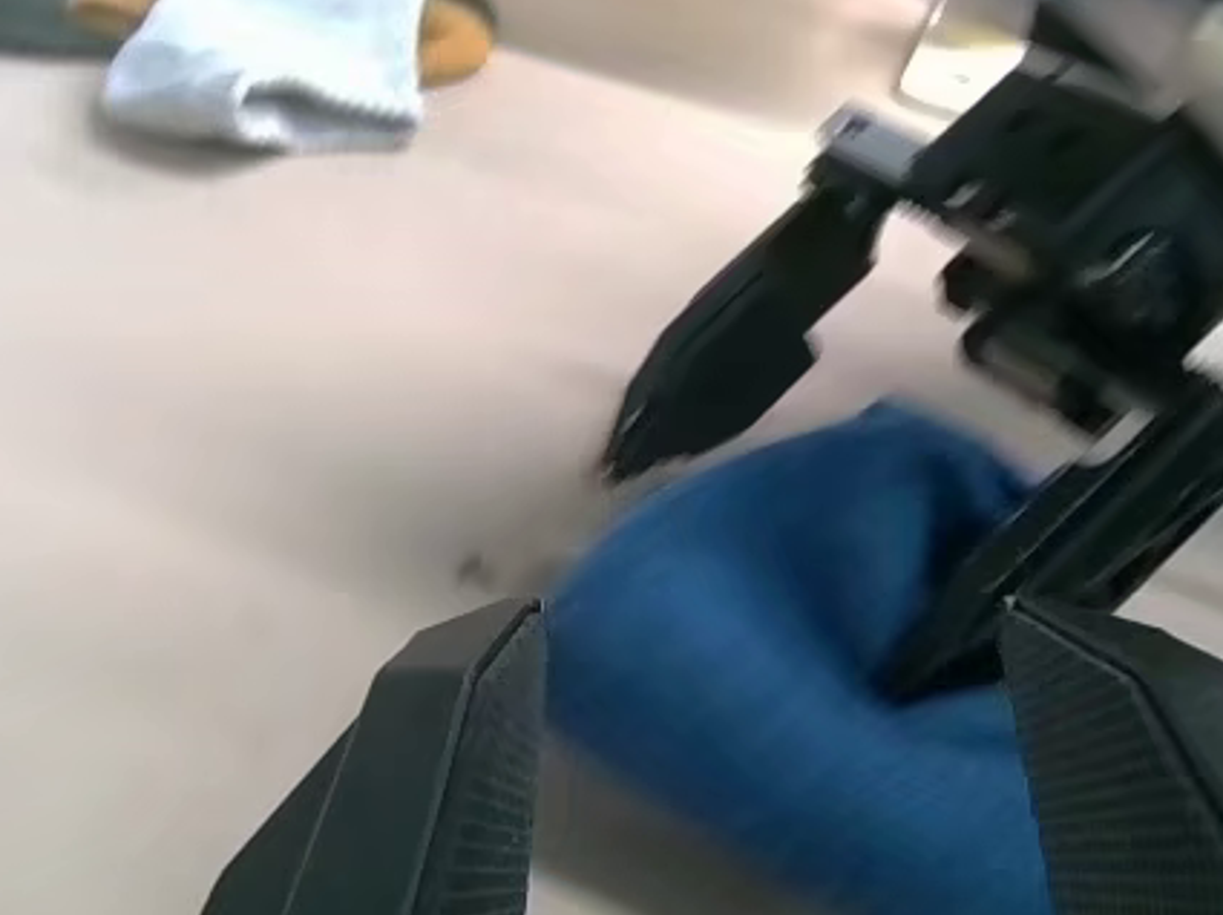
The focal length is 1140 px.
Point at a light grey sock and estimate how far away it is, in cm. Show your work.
Position in the image: (277, 41)
Edges: (156, 0), (418, 18)
Size in the image = sqrt((418 - 156)^2 + (18 - 0)^2) = 263 px
True size ≈ 7.8 cm
Distance = focal length * true size / size in the image = 1140 * 7.8 / 263 = 33.8 cm
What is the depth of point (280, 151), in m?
0.310
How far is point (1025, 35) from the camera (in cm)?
18.5
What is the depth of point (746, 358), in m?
0.221
